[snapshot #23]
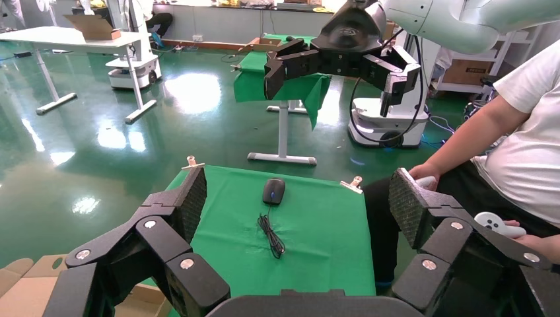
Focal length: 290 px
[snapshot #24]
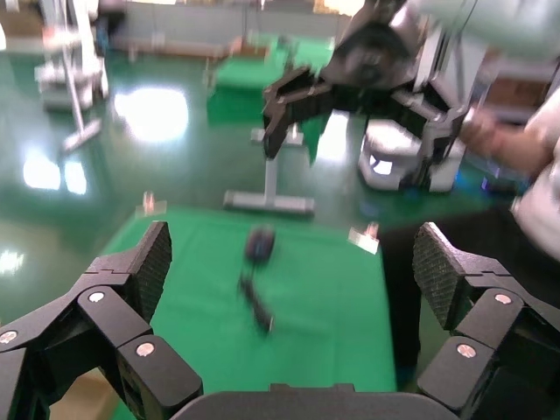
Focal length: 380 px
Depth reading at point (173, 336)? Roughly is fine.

approx. 624 millimetres

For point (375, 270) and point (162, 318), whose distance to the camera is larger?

point (375, 270)

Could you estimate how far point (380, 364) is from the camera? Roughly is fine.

approx. 618 millimetres

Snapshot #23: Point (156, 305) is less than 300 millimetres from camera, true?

no

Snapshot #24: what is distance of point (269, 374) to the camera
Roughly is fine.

approx. 586 millimetres

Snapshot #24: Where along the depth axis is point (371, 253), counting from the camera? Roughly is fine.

approx. 840 millimetres

